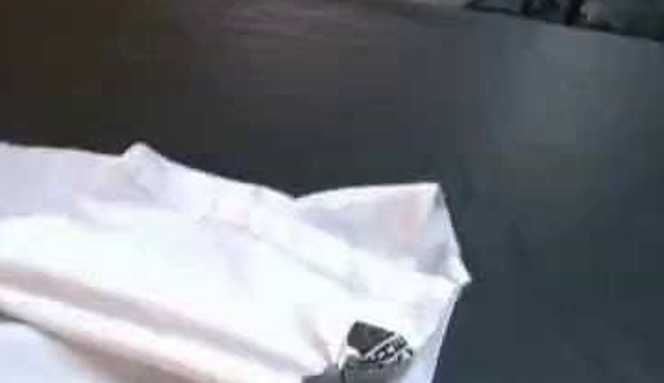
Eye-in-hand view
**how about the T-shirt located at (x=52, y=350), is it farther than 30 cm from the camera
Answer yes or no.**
No.

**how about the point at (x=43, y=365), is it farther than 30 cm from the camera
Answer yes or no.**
No.

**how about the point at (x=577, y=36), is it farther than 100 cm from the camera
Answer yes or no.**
No.

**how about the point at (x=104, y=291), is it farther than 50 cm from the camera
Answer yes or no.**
No.

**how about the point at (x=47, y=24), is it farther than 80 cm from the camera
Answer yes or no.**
No.

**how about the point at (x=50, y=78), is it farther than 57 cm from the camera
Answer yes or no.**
No.

